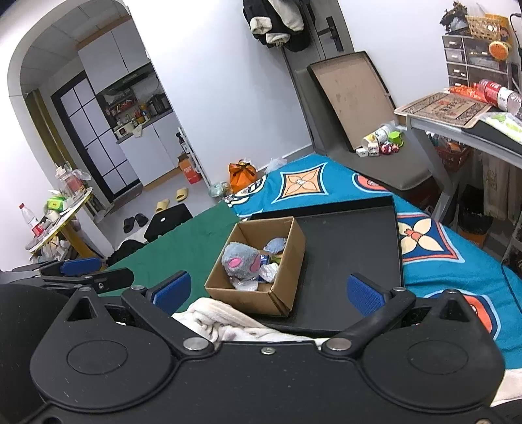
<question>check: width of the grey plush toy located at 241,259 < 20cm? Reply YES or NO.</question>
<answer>YES</answer>
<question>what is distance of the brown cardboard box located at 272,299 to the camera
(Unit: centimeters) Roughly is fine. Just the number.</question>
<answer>41</answer>
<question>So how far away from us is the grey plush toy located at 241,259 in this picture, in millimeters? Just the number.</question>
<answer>478</answer>
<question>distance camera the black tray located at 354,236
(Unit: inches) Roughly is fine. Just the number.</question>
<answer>22</answer>
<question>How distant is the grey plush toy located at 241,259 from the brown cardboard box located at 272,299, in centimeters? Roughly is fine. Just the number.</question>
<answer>11</answer>
